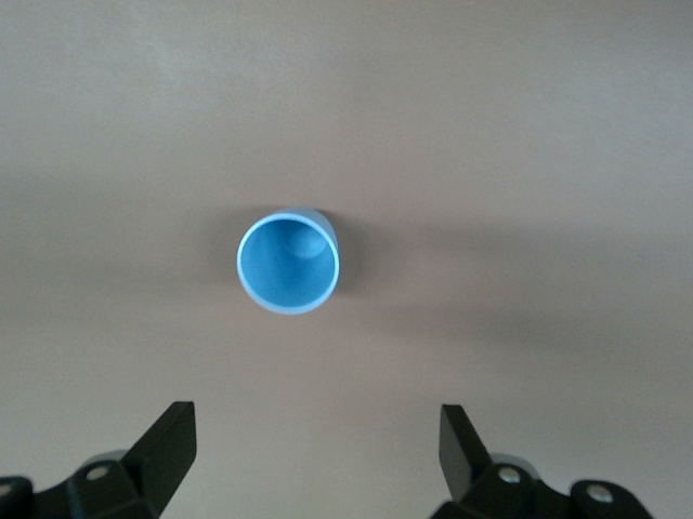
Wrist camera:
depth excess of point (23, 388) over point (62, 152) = 77 millimetres
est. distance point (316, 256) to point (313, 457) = 253 millimetres
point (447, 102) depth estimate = 383 millimetres
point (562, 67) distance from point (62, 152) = 477 millimetres
